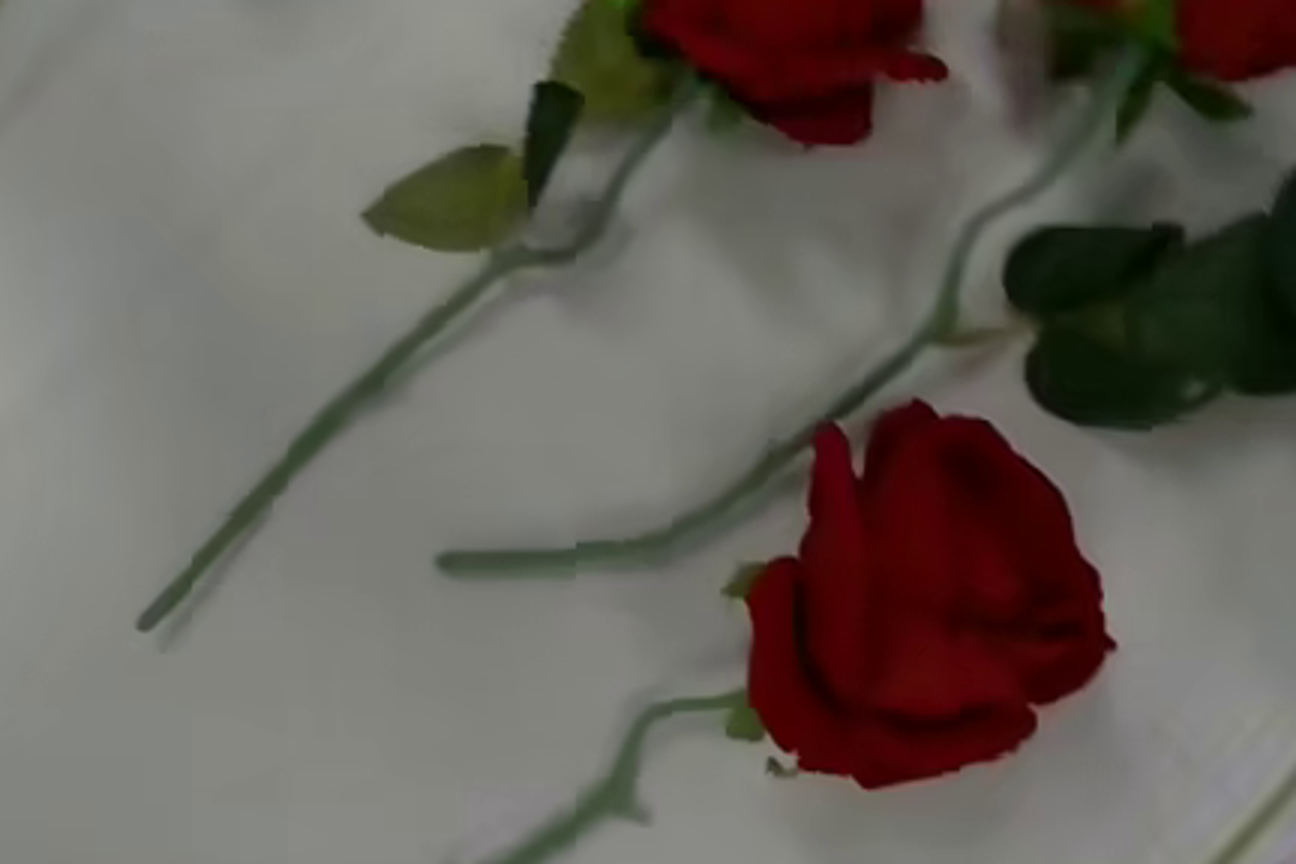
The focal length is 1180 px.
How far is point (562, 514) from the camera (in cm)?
34.2
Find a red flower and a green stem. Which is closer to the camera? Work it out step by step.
Red flower: pixel (931, 607), depth ≈ 24.8 cm
Green stem: pixel (622, 787), depth ≈ 32.5 cm
Comparison: 24.8 < 32.5
Closer to the camera: red flower
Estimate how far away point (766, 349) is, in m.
0.332
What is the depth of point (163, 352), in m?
0.392
